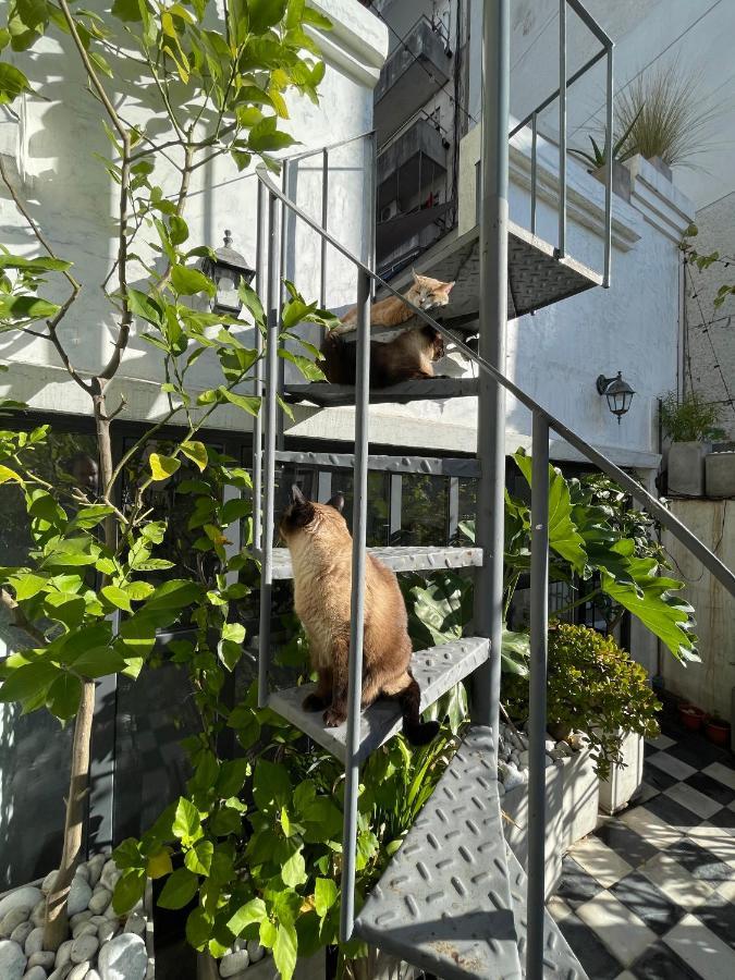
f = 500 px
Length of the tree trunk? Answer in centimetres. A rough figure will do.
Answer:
The object referred to as the tree trunk is roughly 118 cm long.
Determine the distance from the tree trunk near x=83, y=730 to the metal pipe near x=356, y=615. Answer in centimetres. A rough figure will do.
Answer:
Taking depth into account, the tree trunk near x=83, y=730 and the metal pipe near x=356, y=615 are 77 cm apart.
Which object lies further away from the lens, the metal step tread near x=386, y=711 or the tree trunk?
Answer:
For the metal step tread near x=386, y=711 versus the tree trunk, the deeper object is the tree trunk.
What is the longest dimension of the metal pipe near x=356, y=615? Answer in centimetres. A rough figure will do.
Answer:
The span of the metal pipe near x=356, y=615 along its longest direction is 93 cm.
